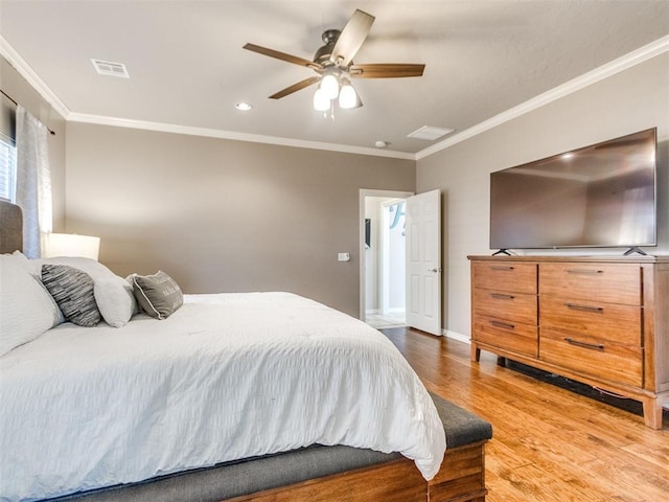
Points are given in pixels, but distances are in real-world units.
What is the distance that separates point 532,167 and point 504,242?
0.76m

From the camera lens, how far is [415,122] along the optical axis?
3990 millimetres

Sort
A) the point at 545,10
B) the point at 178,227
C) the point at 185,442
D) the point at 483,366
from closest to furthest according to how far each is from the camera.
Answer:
the point at 185,442 → the point at 545,10 → the point at 483,366 → the point at 178,227

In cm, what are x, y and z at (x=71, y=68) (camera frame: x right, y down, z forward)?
(-215, -149, 285)

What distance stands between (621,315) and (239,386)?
2.50 meters

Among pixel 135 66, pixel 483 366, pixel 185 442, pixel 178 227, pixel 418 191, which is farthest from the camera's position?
pixel 418 191

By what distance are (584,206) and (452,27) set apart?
5.71 feet

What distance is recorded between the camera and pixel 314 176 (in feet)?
15.6

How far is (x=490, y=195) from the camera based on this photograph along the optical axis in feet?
12.2

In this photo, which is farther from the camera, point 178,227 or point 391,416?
point 178,227

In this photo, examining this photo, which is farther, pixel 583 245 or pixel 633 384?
pixel 583 245

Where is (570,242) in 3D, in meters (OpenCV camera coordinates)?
(1.98, -0.07, 2.93)

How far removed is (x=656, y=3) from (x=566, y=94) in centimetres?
111

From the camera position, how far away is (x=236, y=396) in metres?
1.20

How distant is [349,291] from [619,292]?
10.1 ft

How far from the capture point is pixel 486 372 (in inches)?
128

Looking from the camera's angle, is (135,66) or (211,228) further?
(211,228)

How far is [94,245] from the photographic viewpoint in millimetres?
3234

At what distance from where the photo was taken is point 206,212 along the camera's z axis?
4.26 meters

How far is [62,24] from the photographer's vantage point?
231 centimetres

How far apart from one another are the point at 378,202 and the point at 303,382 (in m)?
5.86

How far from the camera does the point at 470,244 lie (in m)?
4.31

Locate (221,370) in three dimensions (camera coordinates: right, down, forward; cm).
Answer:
(-39, 41, 120)
